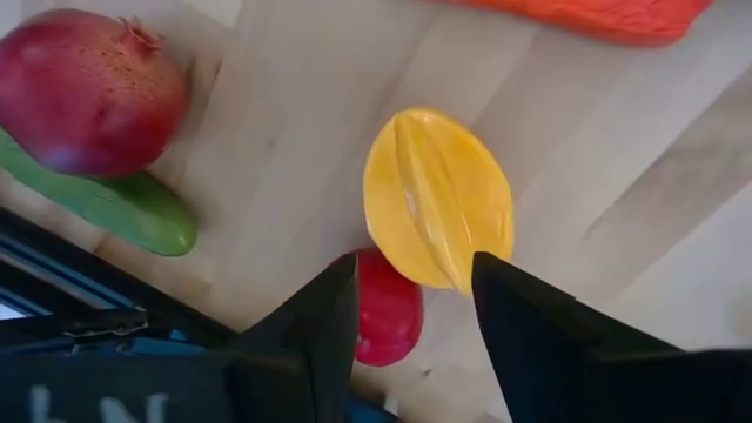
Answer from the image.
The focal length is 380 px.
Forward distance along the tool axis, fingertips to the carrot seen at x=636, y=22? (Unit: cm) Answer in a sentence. The gripper's remaining advance to be level with the carrot seen at x=636, y=22 is 8.1 cm.
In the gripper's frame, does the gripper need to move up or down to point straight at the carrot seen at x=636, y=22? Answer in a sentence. To aim directly at the carrot seen at x=636, y=22, the end effector must shift, in its own frame, up.
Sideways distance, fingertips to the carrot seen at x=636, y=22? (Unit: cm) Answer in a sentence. Relative to the jaws, the side-to-side position of the carrot seen at x=636, y=22 is 9.8 cm to the right.
